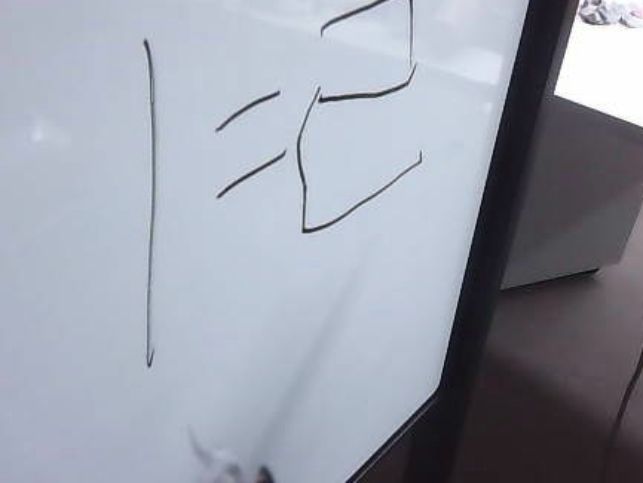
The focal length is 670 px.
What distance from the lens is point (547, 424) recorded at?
140.9cm

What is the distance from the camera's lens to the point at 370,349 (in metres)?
0.434

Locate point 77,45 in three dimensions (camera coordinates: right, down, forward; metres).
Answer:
(-0.066, -0.053, 0.181)

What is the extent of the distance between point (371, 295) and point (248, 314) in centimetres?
11.3

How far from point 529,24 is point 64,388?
1.059 ft

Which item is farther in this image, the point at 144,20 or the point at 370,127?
the point at 370,127

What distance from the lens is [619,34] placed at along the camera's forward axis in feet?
3.571

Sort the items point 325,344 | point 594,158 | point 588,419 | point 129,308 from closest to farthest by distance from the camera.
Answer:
point 129,308
point 325,344
point 588,419
point 594,158

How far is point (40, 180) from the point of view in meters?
0.191

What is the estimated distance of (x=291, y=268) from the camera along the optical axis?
316mm

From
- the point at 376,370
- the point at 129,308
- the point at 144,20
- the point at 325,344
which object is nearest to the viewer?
the point at 144,20

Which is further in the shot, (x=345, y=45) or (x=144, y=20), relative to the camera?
(x=345, y=45)

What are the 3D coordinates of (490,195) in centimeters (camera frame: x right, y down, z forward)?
(11.7, -3.2, 46.9)

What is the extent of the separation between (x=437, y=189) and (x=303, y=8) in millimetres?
187

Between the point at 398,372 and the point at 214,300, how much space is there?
0.243m

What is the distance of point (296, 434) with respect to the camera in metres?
0.399

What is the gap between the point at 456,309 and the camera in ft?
1.743

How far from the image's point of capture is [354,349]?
1.354 feet

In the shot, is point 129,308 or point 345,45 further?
point 345,45

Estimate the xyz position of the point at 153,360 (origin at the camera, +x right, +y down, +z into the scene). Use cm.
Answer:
(-6.6, 4.7, 26.6)

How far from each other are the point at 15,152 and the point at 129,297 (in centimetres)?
7.5

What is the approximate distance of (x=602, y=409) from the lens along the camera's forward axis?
1451mm

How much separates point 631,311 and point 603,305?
67 mm
